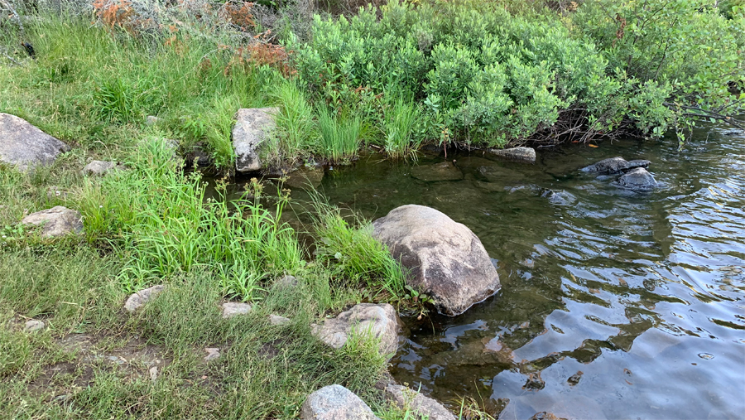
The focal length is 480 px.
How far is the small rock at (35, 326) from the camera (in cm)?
336.5
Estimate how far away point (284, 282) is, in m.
4.305
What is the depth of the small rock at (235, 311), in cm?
387.4
